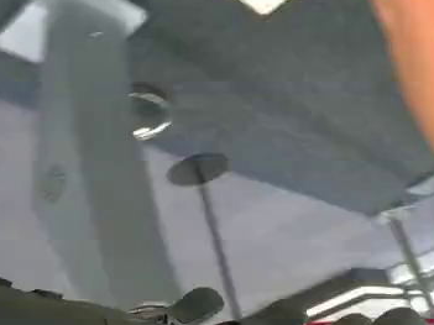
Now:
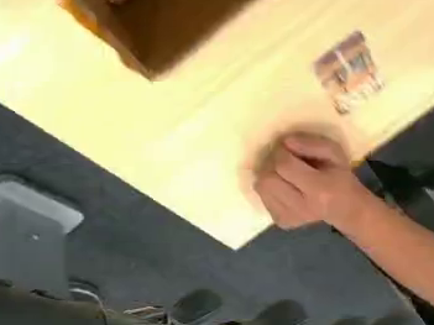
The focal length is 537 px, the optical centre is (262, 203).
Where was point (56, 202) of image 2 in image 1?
[117, 0]
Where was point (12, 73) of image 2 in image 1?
out of view
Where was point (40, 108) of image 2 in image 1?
out of view
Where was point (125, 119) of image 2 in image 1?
out of view
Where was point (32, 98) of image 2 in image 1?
out of view
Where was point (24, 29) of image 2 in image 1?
out of view
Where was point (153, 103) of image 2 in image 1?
out of view
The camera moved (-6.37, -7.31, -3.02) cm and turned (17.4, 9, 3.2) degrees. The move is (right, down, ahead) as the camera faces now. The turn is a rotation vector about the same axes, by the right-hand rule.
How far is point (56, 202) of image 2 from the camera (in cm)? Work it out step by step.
Match in image 1: (117, 0)
Lens distortion: small
With the camera's turn undone = (117, 0) rotated by (-17.4, -9, -3.2) degrees = (27, 177)
Shift in x = 27 − 56 = -29 px
Pixels from centre = 27 − 262 = -235 px
Depth = (focal length × move right − pixels from centre × move ahead) / shift = (537 × (-6.37) − (-235) × (-3.02)) / (-29) = (-3420.69 − 709.7) / (-29) = -4130.39 / (-29) = 142.4 cm
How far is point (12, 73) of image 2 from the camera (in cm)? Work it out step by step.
Match in image 1: out of view, so can't triangulate
Depth ≈ 35.3 cm
